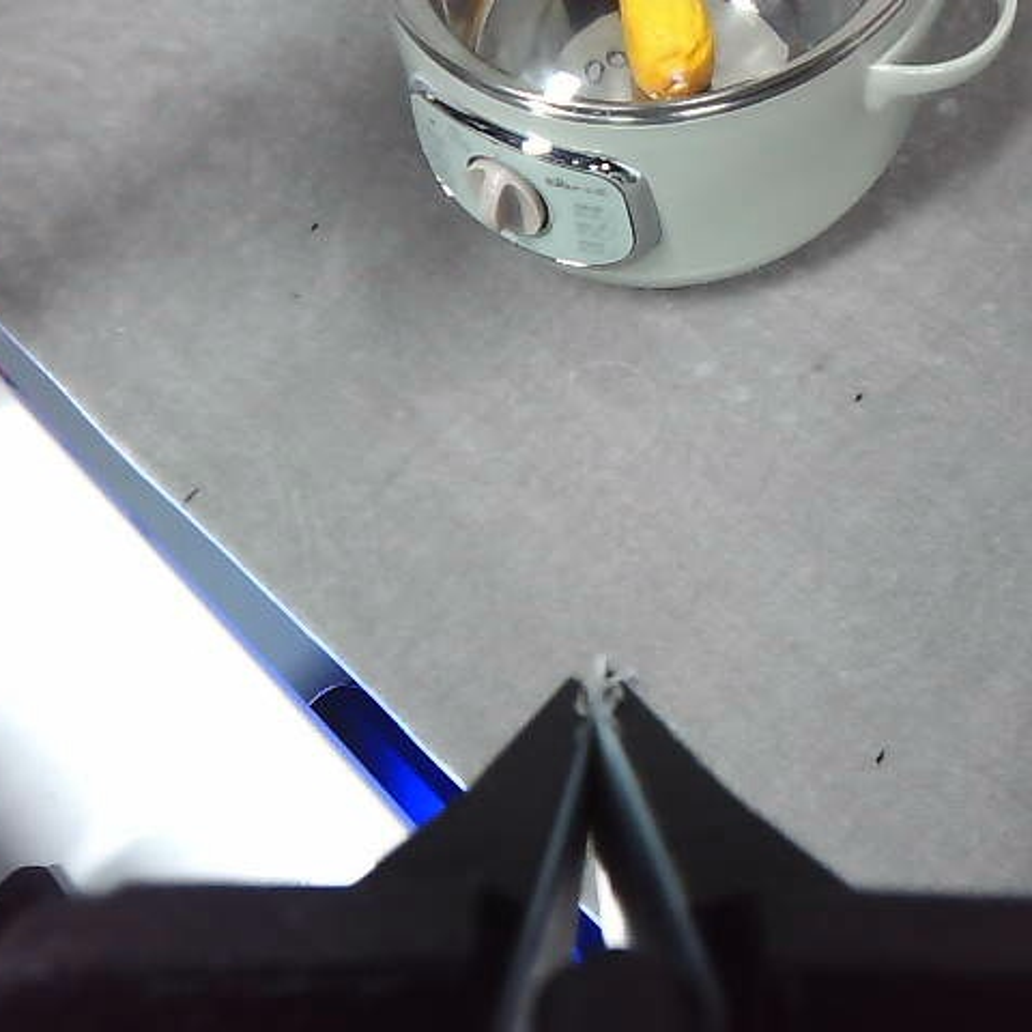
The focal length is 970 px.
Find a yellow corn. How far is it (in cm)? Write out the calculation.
Pixel: (669, 44)
Edge pixels: (626, 49), (712, 49)
Span in the image = 712 - 626 = 86 px
Actual span ≈ 3.9 cm
Distance from the camera = focal length · actual span / span in the image = 970 · 3.9 / 86 = 44.0 cm
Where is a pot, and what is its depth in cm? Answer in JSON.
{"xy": [633, 192], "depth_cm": 39.0}
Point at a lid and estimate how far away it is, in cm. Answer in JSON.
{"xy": [594, 59], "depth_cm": 51.0}
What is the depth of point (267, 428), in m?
0.48
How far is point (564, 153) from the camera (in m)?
0.38
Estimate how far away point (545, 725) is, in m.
0.11
